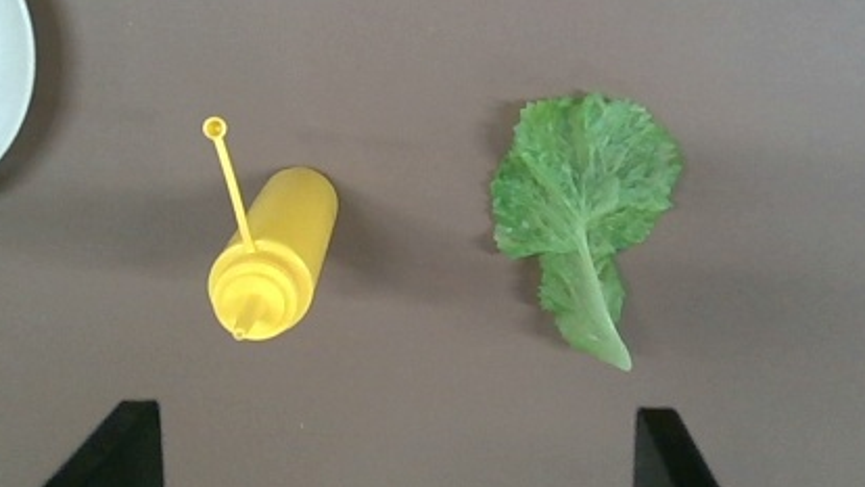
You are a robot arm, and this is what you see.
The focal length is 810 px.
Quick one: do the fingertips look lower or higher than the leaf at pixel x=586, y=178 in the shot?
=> lower
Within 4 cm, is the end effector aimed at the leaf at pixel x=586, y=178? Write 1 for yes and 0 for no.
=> 0
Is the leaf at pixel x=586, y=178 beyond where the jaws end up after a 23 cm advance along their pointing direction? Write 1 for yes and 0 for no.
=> 1
